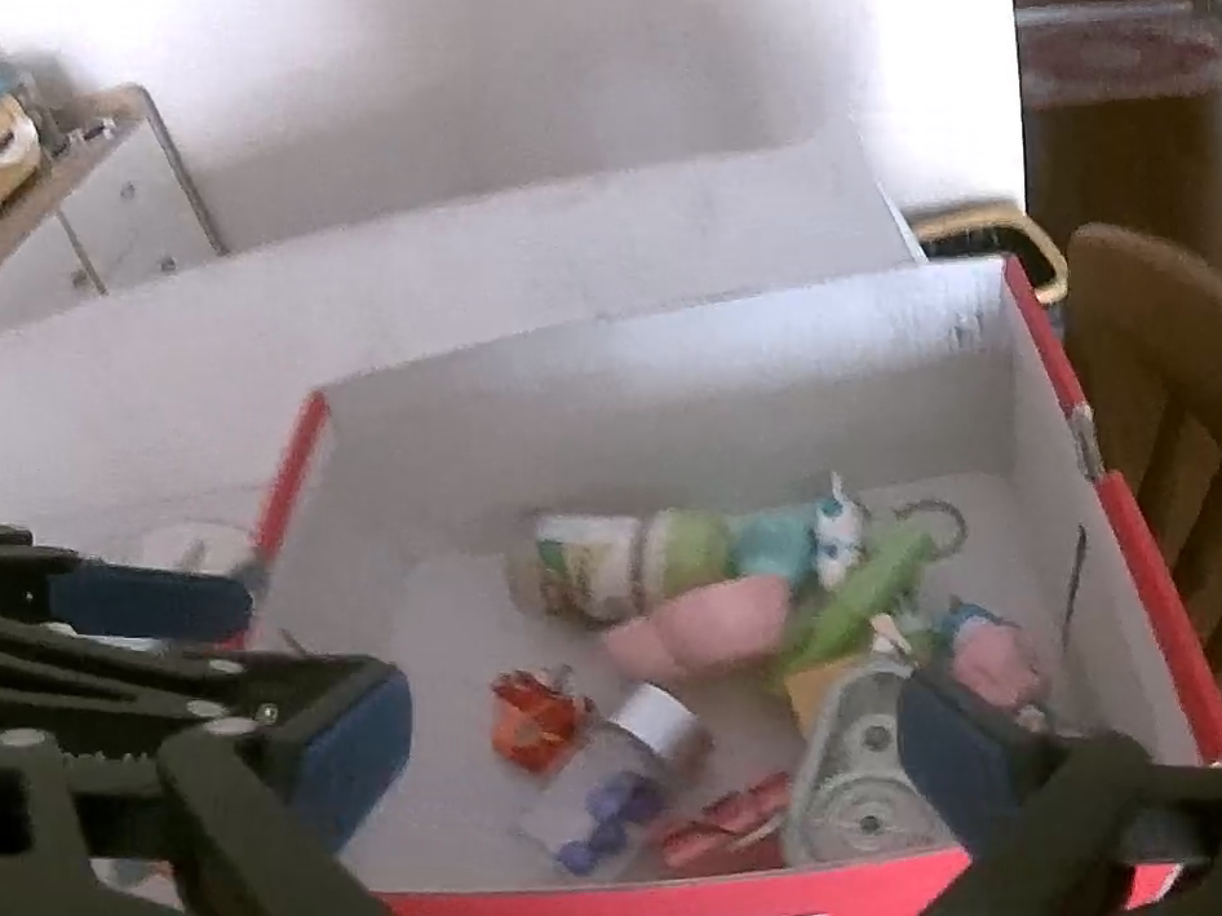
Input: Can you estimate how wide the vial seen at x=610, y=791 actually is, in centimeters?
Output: about 3 cm
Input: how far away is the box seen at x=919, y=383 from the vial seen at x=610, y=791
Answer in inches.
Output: about 7 in
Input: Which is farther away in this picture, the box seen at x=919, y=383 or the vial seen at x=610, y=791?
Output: the box
